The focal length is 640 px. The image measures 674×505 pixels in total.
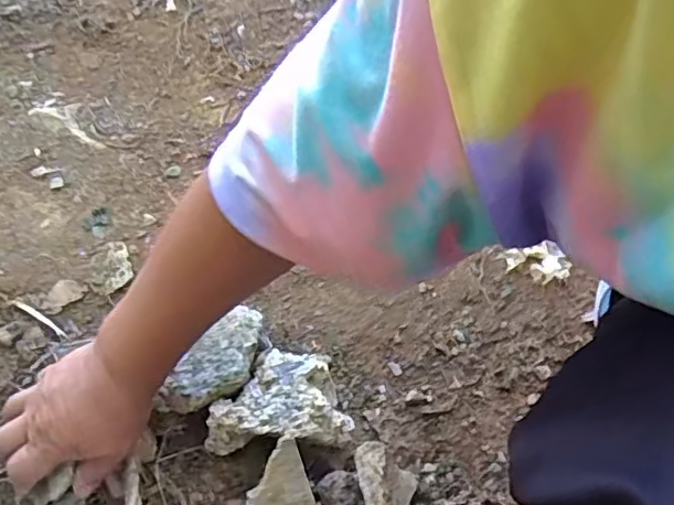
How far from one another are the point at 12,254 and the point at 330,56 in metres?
0.45

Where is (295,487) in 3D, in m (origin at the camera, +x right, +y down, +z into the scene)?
(-0.031, 0.178, 0.458)

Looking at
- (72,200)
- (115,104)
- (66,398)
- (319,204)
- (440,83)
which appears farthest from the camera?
(115,104)

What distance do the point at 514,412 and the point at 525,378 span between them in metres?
0.03

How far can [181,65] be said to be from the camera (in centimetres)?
71.6

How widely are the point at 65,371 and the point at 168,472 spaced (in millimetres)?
121

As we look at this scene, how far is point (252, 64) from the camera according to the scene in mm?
720

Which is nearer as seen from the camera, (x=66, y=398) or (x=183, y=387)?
(x=66, y=398)

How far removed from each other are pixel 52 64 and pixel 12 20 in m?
0.09

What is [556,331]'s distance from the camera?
21.91 inches

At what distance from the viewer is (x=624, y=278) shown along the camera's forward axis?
221mm

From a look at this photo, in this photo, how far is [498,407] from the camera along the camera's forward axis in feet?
1.74

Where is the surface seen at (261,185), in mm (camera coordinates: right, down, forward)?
(-36, -30, 317)

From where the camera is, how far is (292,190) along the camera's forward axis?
30.3cm

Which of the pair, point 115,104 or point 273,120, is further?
point 115,104

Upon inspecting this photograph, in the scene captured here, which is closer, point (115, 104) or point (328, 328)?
point (328, 328)

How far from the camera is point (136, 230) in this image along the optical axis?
0.61 metres

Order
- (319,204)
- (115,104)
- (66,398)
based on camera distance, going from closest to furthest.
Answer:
(319,204)
(66,398)
(115,104)

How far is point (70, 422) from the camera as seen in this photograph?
440 mm

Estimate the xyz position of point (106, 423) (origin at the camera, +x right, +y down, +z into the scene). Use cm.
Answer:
(-16.0, 12.1, 43.3)

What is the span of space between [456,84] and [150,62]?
0.60 meters

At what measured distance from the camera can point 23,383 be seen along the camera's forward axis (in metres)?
0.53
